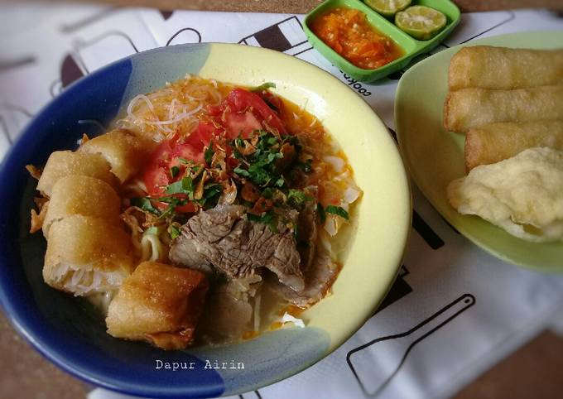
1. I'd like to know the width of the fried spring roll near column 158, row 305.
0.037 metres.
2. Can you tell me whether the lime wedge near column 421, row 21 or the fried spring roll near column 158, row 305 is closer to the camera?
The fried spring roll.
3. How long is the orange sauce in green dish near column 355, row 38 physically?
0.052 metres.
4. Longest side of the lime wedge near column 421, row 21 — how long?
0.030 metres.
